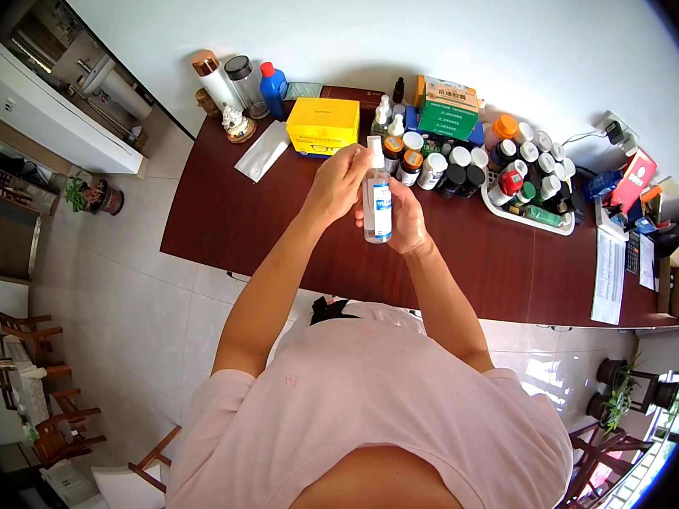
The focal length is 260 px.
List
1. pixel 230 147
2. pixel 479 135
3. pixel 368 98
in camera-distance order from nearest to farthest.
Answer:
pixel 479 135, pixel 368 98, pixel 230 147

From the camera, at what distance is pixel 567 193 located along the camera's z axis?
18.15 inches

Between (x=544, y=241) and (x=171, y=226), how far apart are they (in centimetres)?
101.9

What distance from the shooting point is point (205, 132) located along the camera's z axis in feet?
2.136

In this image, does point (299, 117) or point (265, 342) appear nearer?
point (265, 342)

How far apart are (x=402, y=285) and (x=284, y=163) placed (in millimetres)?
405

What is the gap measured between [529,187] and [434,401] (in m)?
0.523

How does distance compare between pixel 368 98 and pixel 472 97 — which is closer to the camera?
pixel 472 97

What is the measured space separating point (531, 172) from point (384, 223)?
46.5 cm

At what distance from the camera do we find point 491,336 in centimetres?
128.3

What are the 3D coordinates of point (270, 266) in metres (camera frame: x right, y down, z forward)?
(-0.082, 0.015, 0.304)

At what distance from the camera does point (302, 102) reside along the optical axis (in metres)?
0.508

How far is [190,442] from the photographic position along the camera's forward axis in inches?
6.19

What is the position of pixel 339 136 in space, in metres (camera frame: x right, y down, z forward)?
(0.002, -0.242, 0.498)

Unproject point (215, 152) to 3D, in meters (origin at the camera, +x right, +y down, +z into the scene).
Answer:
(-0.346, -0.282, 0.631)

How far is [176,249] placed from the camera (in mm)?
591

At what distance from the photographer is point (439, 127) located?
1.535 ft

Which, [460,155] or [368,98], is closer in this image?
[460,155]

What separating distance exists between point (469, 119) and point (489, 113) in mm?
164

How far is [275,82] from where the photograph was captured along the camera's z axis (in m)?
0.523

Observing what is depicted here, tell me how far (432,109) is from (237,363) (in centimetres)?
52.2

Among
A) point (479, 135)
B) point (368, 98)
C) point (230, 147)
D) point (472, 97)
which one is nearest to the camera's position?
point (472, 97)

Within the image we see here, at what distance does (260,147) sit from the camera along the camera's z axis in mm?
624
